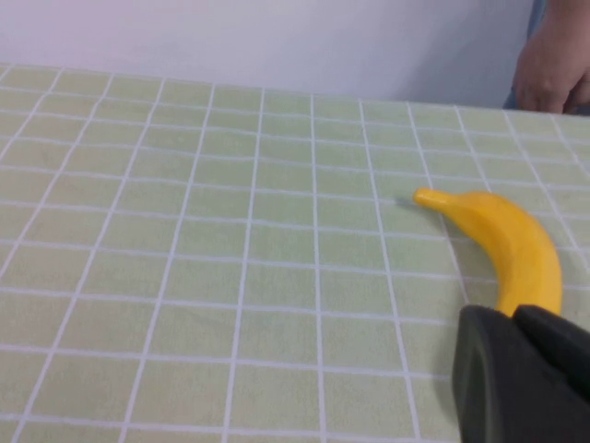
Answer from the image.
Question: In terms of distance to the camera, which is greater: pixel (307, 196) or pixel (526, 239)?
Answer: Pixel (307, 196) is the more distant one.

Question: For this image, is the camera closer to pixel (484, 114) or not, when compared with the banana at (507, 244)?
Answer: no

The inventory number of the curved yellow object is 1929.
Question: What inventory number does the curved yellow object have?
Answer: The curved yellow object's inventory number is 1929.

Question: Distance from camera to pixel (367, 216): does it exceed 9.1 inches?
Answer: yes

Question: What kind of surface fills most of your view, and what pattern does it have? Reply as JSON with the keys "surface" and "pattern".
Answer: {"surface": "flat tabletop or mat", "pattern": "grid of pale lines"}

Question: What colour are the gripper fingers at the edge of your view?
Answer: Black or dark grey

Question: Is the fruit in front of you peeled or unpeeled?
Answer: Unpeeled

